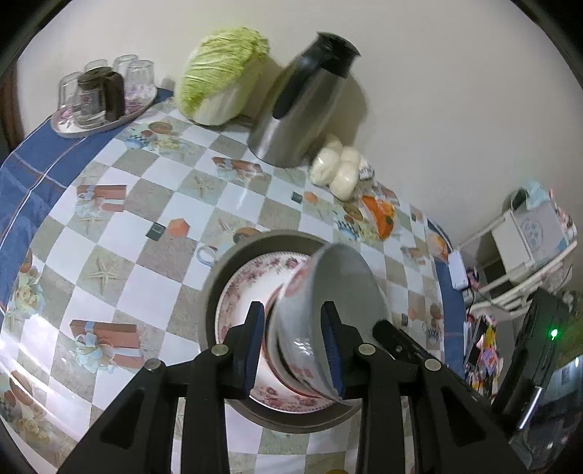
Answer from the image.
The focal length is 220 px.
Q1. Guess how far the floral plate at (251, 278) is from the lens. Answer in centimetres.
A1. Around 24.1 centimetres.

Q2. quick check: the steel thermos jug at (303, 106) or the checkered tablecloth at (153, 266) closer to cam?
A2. The checkered tablecloth sits closer.

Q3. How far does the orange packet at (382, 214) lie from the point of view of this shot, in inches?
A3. Roughly 17.3 inches.

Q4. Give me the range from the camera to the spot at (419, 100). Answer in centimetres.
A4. Close to 35.6 centimetres.

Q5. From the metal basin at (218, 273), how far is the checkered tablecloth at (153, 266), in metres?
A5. About 0.097 metres, straight-line.

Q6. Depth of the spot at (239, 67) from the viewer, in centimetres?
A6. 26.5 centimetres.

